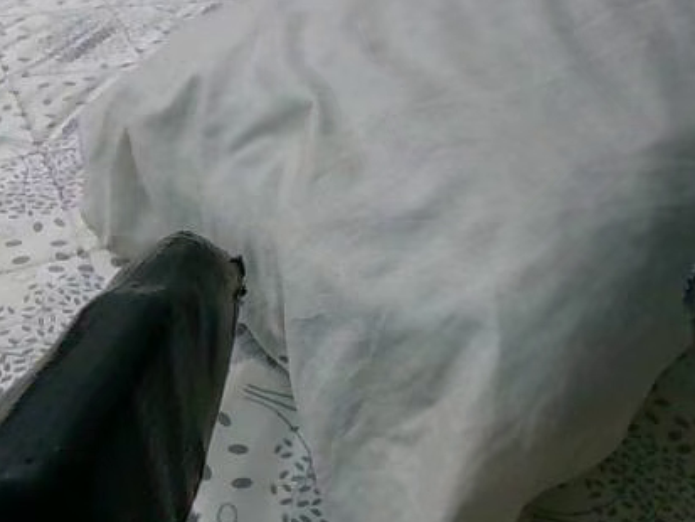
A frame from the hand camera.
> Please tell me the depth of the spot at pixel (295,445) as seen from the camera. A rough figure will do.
0.33 m
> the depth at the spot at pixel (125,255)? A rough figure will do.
0.39 m
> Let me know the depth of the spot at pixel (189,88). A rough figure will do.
0.33 m
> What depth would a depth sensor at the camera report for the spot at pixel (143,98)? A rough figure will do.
0.36 m
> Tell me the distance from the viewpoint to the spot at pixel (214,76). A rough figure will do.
0.33 m
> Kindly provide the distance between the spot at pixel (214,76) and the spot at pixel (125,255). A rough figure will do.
0.12 m
